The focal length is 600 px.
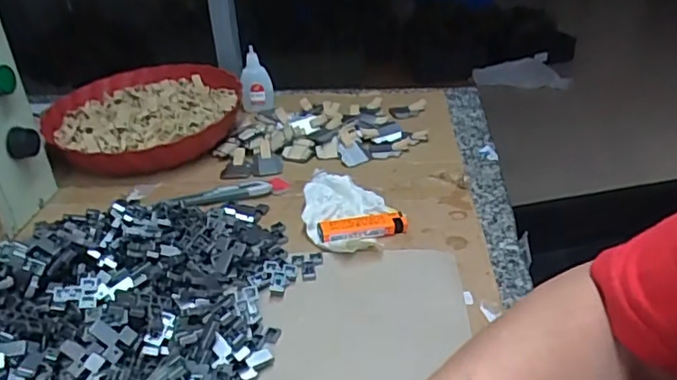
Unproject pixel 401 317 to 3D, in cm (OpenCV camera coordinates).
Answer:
(4.8, 9.8, 46.0)

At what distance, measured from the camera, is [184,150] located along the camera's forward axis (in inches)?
26.50

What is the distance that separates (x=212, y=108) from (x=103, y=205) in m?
0.184

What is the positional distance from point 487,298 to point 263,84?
1.496ft

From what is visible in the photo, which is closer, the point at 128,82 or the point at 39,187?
the point at 39,187

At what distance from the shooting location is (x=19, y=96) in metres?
0.571

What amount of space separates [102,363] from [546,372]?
0.289 metres

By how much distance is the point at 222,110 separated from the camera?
2.405 ft

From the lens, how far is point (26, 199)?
1.986 feet

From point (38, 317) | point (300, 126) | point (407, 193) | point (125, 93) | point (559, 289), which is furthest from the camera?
point (125, 93)

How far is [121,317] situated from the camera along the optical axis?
0.433 metres

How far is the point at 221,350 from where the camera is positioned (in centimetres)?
40.9

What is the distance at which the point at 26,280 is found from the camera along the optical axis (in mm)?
470

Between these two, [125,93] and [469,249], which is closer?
[469,249]

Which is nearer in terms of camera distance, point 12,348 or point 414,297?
point 12,348

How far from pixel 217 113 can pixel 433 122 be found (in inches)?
10.67

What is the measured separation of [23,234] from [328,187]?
30.3 centimetres

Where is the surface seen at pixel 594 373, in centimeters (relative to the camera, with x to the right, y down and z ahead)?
(14.4, 10.3, 33.4)

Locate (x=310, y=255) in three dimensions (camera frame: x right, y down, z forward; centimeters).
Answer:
(-2.4, 5.7, 51.8)

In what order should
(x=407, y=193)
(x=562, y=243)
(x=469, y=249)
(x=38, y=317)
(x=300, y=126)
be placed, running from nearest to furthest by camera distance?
(x=38, y=317) → (x=469, y=249) → (x=407, y=193) → (x=300, y=126) → (x=562, y=243)

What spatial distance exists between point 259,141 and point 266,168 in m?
0.049

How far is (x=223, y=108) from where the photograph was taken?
74.2 centimetres

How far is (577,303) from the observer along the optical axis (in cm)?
35.5
